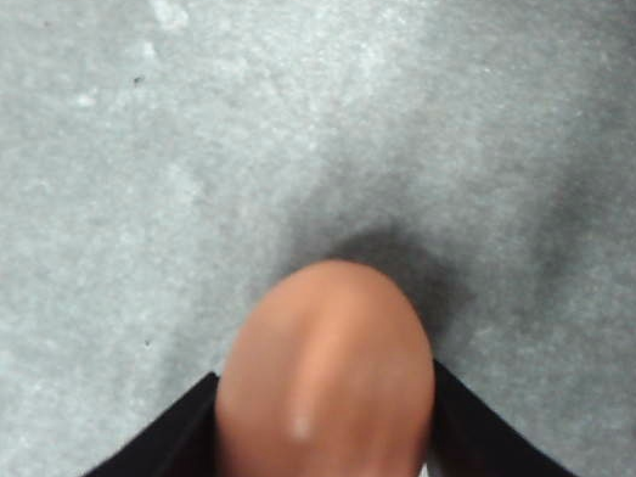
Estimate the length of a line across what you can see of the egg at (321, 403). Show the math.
True span ≈ 3.8 cm
Edge pixels: (215, 403), (432, 403)
Span in pixels = 432 − 215 = 217 px
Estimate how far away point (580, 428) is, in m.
0.124
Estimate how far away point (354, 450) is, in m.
0.085
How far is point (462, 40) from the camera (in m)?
0.128
